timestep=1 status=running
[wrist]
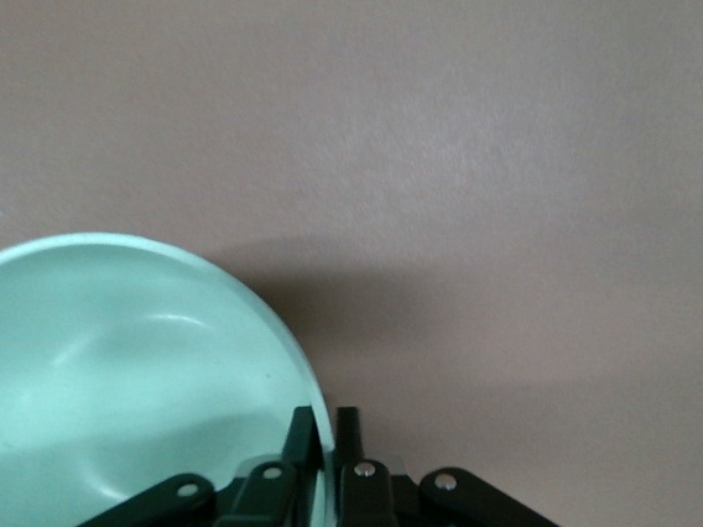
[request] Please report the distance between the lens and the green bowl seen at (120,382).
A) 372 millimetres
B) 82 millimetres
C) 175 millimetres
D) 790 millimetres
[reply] C)
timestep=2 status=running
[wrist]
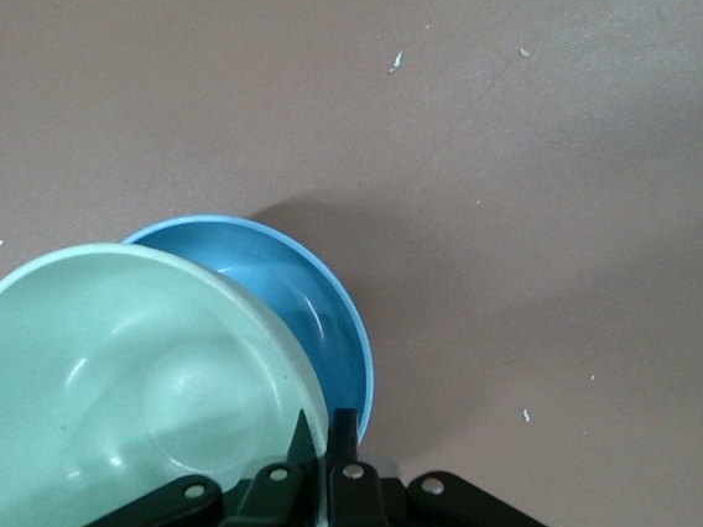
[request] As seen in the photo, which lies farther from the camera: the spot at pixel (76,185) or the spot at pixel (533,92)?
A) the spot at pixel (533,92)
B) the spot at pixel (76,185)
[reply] B)
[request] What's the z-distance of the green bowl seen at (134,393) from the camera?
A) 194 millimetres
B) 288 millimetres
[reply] A)
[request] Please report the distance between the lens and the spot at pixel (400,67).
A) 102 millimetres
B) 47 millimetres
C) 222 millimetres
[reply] C)
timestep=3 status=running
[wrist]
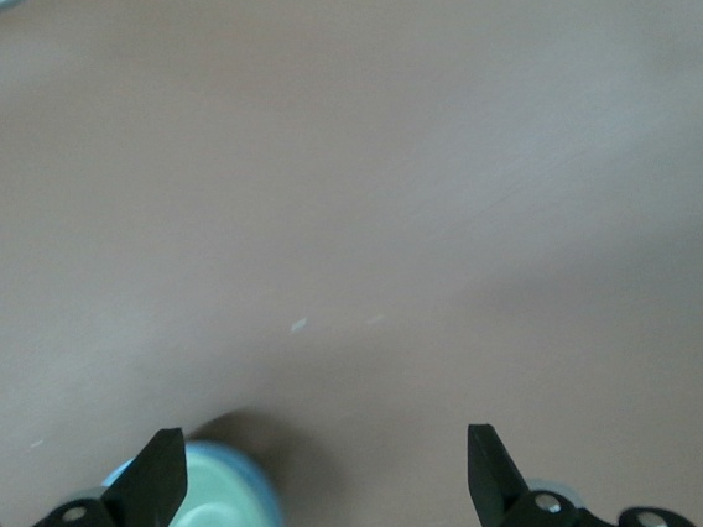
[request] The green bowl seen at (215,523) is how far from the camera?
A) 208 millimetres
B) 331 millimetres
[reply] B)
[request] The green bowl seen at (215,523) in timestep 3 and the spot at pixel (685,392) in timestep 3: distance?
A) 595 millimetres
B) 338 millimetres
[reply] B)
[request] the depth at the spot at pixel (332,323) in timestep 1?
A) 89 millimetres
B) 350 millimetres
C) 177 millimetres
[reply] C)
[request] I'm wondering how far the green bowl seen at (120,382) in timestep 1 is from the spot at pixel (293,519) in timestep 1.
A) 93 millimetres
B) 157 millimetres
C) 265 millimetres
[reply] A)
